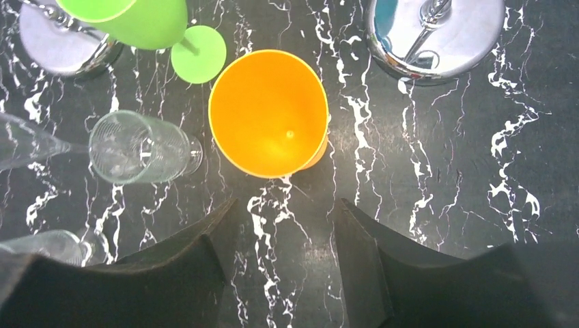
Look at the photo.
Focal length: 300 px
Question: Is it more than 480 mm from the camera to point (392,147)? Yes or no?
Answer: No

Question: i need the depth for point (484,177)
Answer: Estimated at 33.0 cm.

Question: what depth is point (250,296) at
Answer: 36.5 cm, roughly.

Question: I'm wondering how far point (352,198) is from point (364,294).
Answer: 26.3 cm

